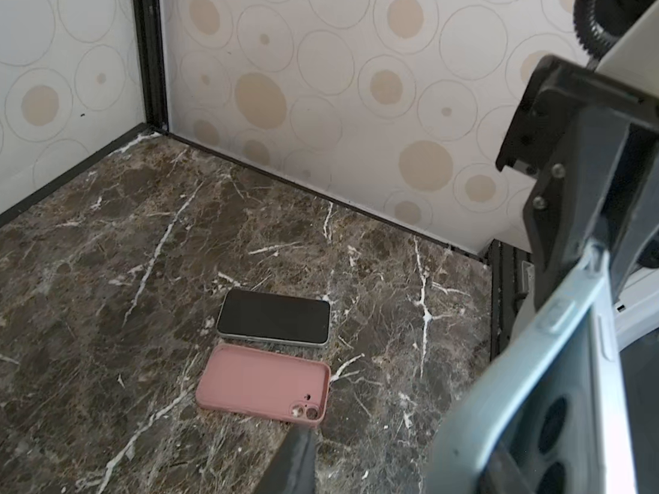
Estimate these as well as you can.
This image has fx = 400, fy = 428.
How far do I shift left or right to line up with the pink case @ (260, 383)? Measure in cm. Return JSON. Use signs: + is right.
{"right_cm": -15.6}
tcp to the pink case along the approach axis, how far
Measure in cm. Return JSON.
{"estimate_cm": 28.8}
